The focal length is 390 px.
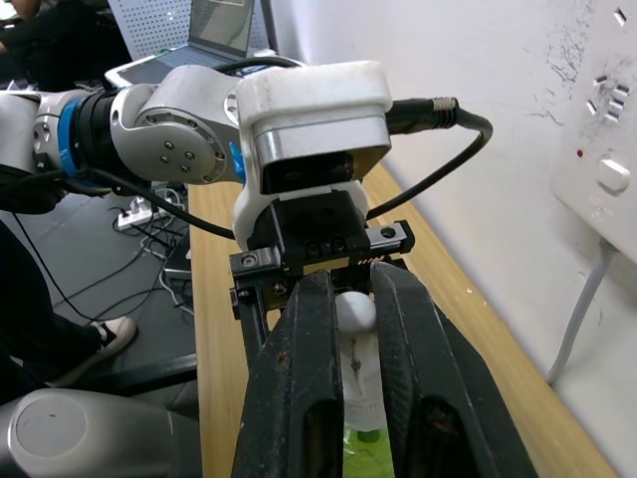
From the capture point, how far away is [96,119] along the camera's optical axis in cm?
22.9

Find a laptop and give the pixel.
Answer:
(214, 41)

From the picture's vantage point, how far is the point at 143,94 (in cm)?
22.6

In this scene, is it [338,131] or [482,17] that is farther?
[482,17]

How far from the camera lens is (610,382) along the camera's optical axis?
277mm

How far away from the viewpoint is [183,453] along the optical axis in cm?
43.7

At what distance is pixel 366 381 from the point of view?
104 mm

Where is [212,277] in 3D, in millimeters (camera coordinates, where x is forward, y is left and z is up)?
(441, 123, -40)

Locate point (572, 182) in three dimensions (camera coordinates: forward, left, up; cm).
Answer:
(21.1, -13.8, 3.3)

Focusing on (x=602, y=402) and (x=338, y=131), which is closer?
(x=338, y=131)

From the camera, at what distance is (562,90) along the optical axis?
245 mm

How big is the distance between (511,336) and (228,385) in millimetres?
265

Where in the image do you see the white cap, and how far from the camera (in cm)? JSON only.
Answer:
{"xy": [356, 319], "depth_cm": 9.0}

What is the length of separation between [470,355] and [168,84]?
8.42 inches

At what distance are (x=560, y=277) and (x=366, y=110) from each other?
0.257 m

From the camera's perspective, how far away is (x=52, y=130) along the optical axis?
0.775 ft

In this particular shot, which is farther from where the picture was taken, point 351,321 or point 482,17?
point 482,17

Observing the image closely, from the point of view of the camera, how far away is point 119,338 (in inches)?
45.42

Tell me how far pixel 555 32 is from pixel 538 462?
297mm
